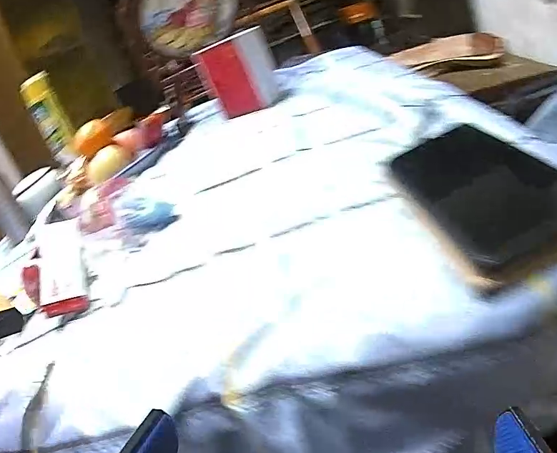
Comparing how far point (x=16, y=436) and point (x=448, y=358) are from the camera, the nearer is point (x=448, y=358).
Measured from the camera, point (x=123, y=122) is 237 cm away.
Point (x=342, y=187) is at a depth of 33 cm.
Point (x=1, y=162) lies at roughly 229 cm from the camera.
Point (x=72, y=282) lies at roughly 36 cm from the camera.
